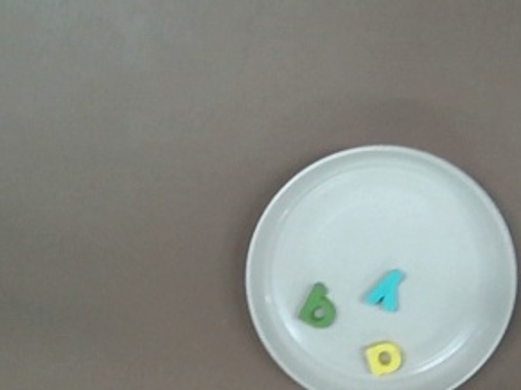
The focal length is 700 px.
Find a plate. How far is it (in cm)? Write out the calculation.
Pixel: (369, 218)
Endpoints: (247, 277), (516, 277)
Apparent size = 516 − 247 = 269 px
True size ≈ 19.8 cm
Distance = focal length × true size / apparent size = 700 × 19.8 / 269 = 51.5 cm
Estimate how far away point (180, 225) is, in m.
0.538
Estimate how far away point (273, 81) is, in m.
0.513
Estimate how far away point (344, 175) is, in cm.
51.2
